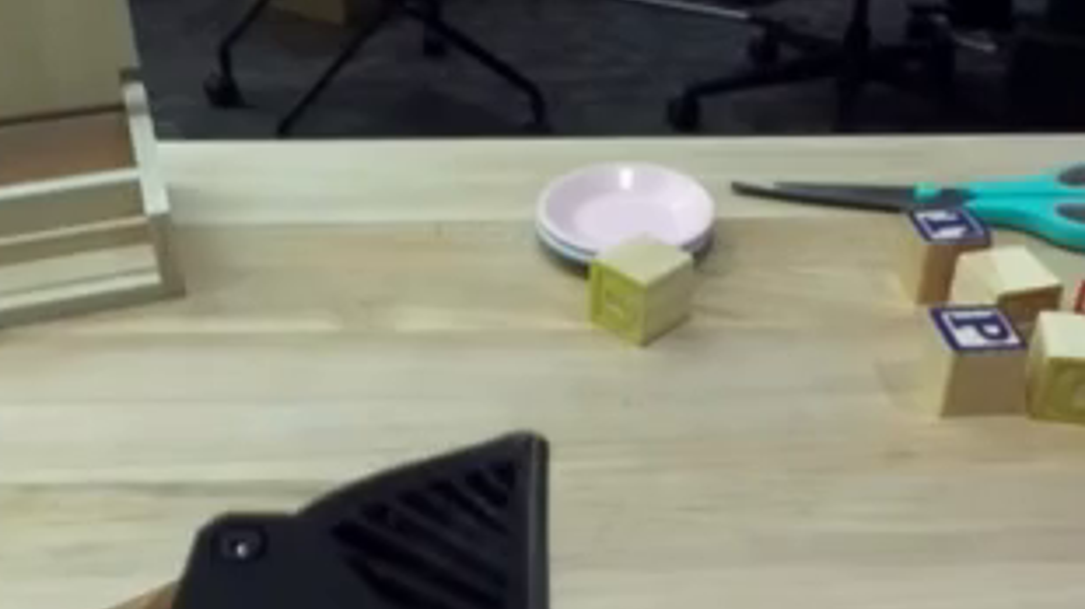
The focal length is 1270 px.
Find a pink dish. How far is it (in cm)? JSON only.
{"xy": [614, 201], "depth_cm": 59.5}
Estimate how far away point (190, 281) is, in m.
0.556
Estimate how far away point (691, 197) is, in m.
0.584
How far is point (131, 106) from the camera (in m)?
0.582
